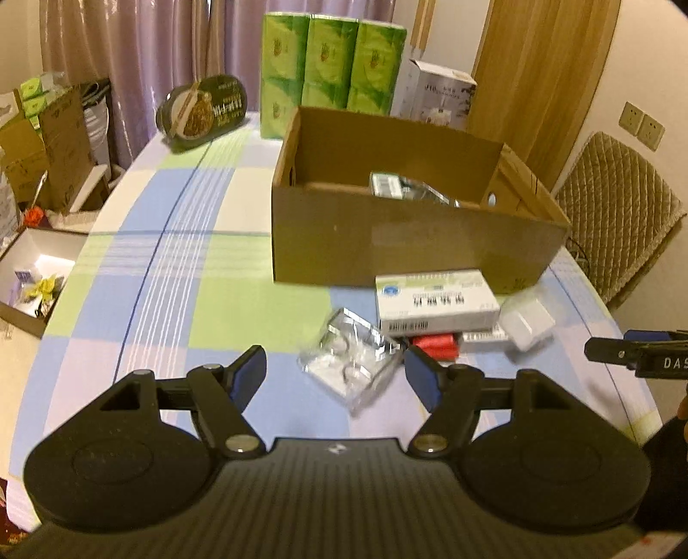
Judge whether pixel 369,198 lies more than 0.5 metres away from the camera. Nope.
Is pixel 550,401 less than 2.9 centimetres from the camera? Nope.
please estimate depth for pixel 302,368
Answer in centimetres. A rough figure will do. About 28 centimetres.
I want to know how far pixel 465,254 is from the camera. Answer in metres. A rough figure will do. About 0.32 metres.
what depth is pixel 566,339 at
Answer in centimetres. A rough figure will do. About 34 centimetres.
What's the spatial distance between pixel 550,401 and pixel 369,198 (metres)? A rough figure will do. About 0.22 metres.
